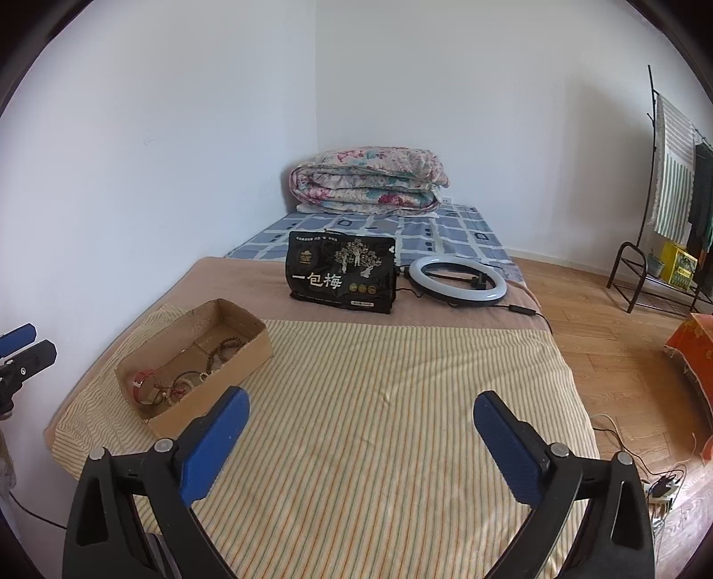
Estimate depth: the point at x=558, y=131. In inches, please. Roughly is fine. Leave out the unit.
Answer:
43
Which is the far one, the bed located at x=379, y=401 or the point at x=400, y=200?
Answer:
point at x=400, y=200
Is the tan blanket located at x=250, y=285 or the point at x=364, y=81 the nearer one?
Answer:
tan blanket located at x=250, y=285
By how much does the camera's distance to the point at x=482, y=121 exceed its distance to the point at x=491, y=427 (inches)? Roughly is fine. Leave out the unit.
Answer:
45
